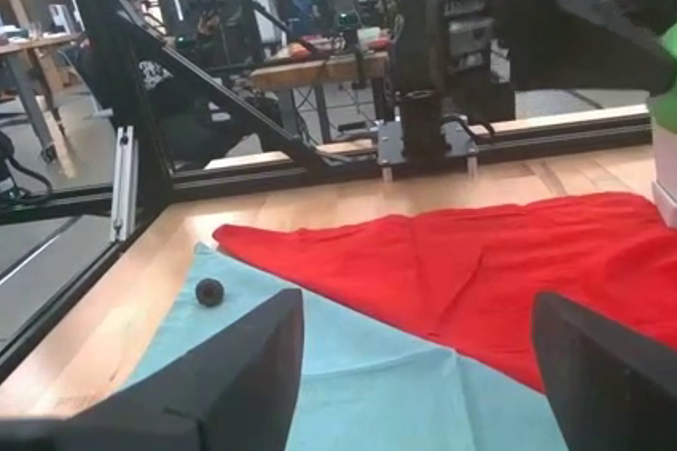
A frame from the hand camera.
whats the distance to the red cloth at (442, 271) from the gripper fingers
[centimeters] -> 32.0
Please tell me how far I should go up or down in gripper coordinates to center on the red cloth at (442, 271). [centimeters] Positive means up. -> -12.2
